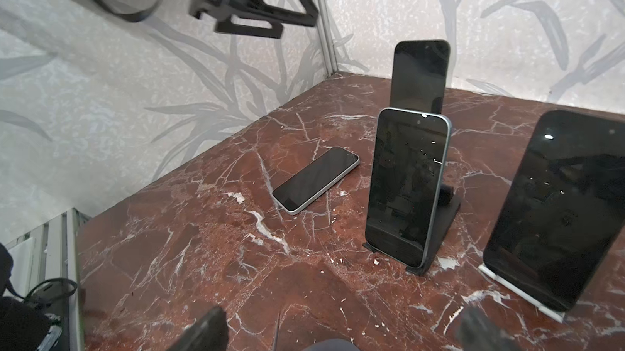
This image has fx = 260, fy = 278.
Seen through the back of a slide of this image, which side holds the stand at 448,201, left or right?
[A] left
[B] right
[A]
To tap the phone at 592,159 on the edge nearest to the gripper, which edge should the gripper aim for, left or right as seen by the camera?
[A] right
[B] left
[B]
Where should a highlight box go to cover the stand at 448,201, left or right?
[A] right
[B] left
[A]
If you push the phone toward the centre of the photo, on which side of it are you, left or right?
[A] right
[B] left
[A]
